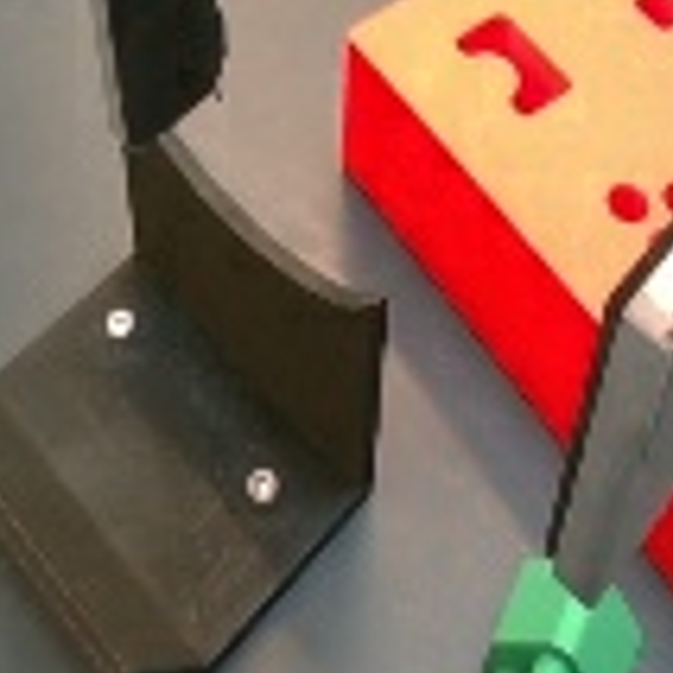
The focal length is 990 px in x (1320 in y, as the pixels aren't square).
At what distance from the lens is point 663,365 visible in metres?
0.108

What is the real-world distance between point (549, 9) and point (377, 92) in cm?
7.4

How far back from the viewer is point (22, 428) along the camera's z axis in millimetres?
339

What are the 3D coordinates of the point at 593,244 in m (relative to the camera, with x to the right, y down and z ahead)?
(0.085, -0.022, 0.334)

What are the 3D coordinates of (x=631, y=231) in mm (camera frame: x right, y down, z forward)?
(98, -26, 337)

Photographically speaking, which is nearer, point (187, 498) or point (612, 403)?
point (612, 403)

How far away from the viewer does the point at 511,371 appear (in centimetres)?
36.6

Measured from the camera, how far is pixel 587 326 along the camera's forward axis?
0.321 metres

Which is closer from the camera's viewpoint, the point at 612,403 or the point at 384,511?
the point at 612,403

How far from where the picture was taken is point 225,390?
13.87 inches

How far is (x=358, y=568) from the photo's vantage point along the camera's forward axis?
0.325 metres

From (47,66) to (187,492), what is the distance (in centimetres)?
19.4

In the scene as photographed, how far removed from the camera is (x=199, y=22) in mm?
172

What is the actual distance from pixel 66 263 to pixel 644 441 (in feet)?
1.021

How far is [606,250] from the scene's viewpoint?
332mm

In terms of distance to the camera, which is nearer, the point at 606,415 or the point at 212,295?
the point at 606,415

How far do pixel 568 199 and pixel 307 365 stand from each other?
0.326 ft

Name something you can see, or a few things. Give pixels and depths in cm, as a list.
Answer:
- board (536, 187): 34.6 cm
- fixture (168, 441): 34.0 cm
